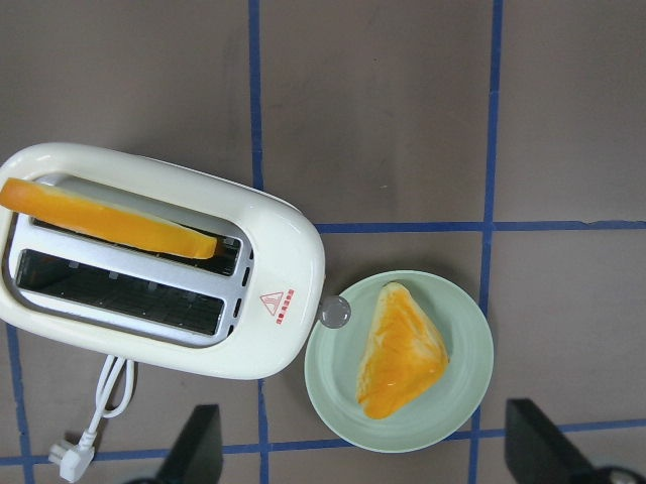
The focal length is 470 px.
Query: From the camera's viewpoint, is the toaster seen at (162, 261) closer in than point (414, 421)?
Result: Yes.
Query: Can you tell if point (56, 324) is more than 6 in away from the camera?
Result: Yes.
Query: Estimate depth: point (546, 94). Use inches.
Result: 18.8 in.
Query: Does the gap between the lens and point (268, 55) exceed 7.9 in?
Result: Yes.
